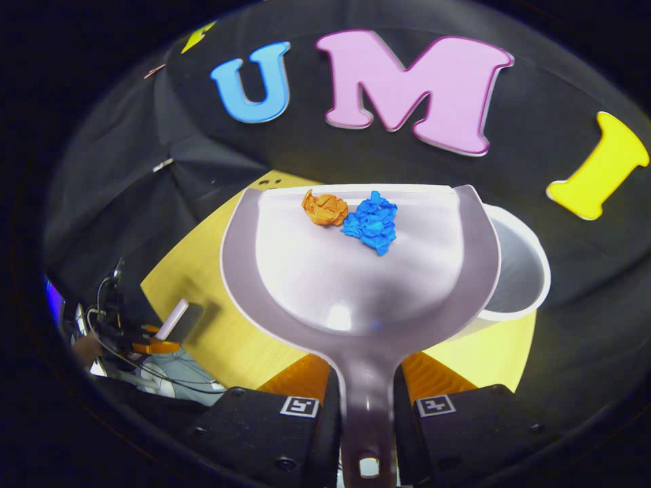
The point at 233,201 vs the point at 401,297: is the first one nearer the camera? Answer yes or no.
No
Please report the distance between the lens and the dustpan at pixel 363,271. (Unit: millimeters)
163 millimetres
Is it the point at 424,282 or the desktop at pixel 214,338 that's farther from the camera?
The desktop at pixel 214,338
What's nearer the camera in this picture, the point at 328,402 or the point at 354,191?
The point at 328,402
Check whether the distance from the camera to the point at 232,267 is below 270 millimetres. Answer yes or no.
Yes
